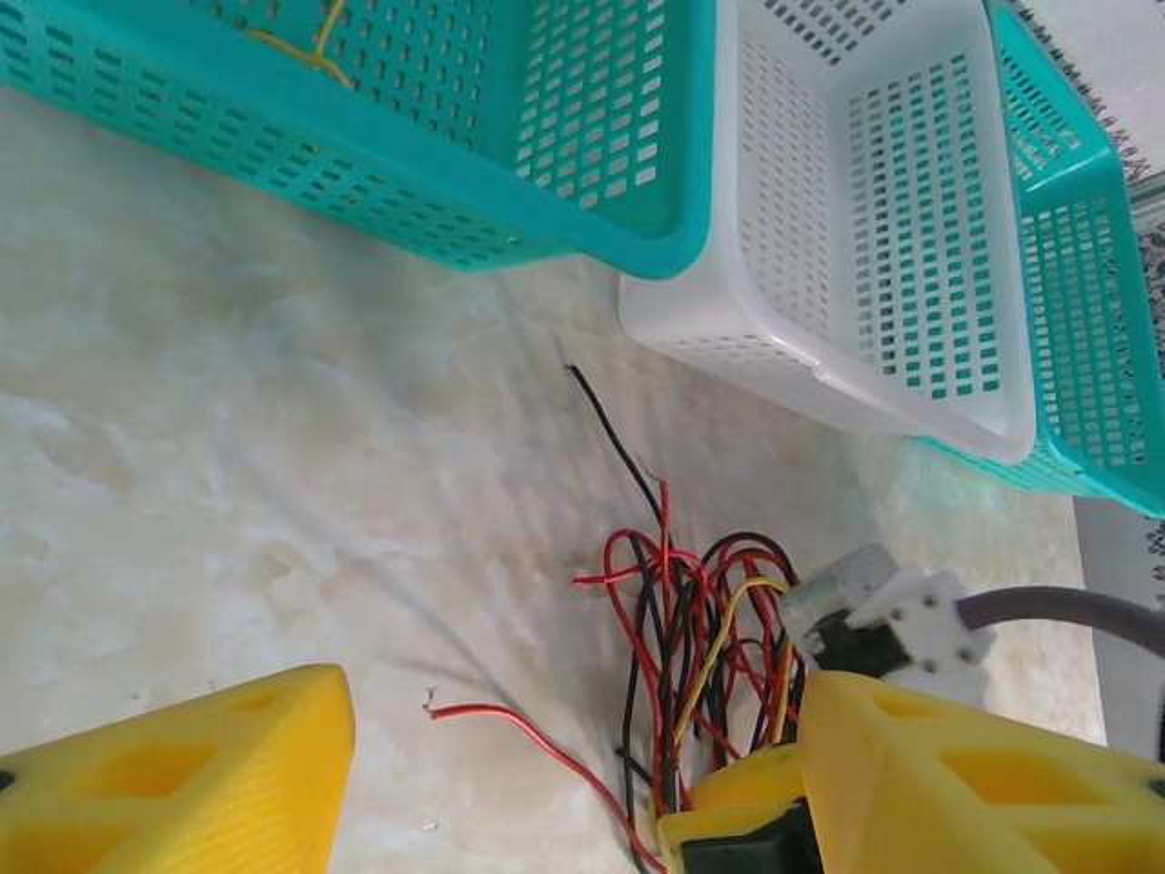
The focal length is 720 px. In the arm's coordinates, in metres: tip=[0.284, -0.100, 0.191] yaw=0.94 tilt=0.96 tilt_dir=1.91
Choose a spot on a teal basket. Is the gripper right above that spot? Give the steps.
Teal basket: pixel (503, 132)
Where the gripper would land: (224, 671)
Error right in the picture ≈ 0.084 m
Error up in the picture ≈ 0.238 m
Picture right, in the arm's axes = (cos(yaw), sin(yaw)) = (cos(0.94), sin(0.94)) = (0.590, 0.808)
Picture up, in the arm's axes = (-sin(yaw), cos(yaw)) = (-0.808, 0.590)
Move = error right × picture right + error up × picture up = 0.084 × (0.590, 0.808) + 0.238 × (-0.808, 0.590) = (-0.143, 0.208) m
New position = tip + move = (0.284, -0.100) + (-0.143, 0.208) = (0.141, 0.108) m
Length of the move = √((-0.143)² + 0.208²) = 0.252 m
Lined up (within 0.02 m)? 0.252 ≥ 0.02, so no
